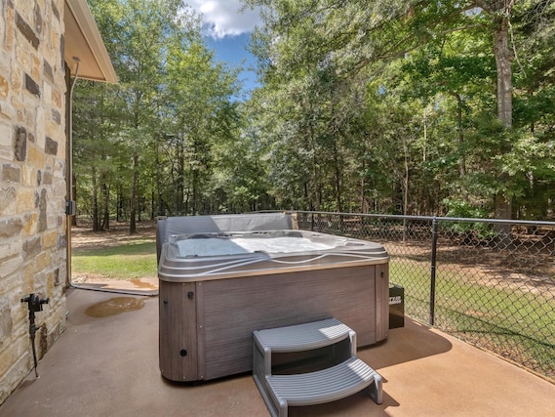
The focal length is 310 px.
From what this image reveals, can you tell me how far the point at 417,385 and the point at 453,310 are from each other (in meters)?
2.10

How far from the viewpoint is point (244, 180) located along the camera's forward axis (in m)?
13.2

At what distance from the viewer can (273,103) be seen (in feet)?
35.2

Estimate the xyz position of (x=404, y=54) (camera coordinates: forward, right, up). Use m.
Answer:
(7.43, 3.07, 3.73)

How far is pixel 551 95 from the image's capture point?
6673 millimetres

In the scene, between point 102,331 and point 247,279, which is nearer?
point 247,279

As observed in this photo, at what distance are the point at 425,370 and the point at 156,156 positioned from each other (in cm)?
1245

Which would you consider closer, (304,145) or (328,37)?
(328,37)

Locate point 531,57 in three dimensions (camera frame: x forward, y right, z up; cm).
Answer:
(688, 567, 338)

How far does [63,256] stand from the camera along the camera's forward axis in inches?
113

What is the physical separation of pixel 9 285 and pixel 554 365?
374 cm

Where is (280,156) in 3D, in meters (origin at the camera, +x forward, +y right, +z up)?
(11.31, 0.11, 1.91)

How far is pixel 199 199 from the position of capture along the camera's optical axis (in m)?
15.0

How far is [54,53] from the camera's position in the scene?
99.3 inches

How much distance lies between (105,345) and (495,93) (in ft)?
33.5

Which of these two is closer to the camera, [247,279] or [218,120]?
[247,279]

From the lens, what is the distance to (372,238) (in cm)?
883

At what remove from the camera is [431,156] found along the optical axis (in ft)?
33.4

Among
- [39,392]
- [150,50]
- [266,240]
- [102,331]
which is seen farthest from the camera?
[150,50]

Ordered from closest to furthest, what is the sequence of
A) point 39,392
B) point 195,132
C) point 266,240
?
point 39,392 < point 266,240 < point 195,132

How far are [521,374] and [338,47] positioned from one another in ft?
23.2

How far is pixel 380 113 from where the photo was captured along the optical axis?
973 centimetres

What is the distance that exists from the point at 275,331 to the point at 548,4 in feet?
26.1
